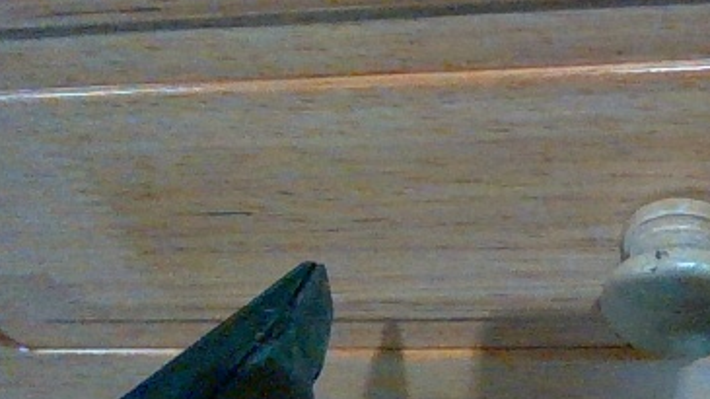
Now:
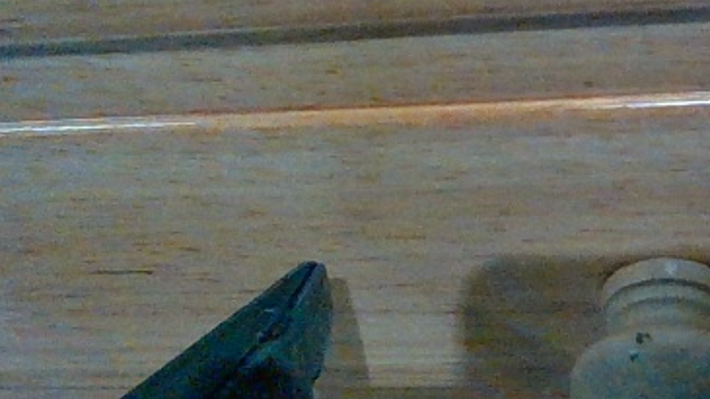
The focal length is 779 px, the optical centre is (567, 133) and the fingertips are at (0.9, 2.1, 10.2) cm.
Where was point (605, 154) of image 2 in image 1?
[632, 110]
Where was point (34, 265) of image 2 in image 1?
[151, 207]
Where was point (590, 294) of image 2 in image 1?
[616, 230]
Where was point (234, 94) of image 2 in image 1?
[334, 60]
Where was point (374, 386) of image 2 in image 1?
[431, 317]
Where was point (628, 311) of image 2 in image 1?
[648, 238]
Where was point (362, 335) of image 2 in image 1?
[421, 270]
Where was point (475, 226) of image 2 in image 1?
[523, 171]
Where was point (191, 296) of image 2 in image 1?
[281, 235]
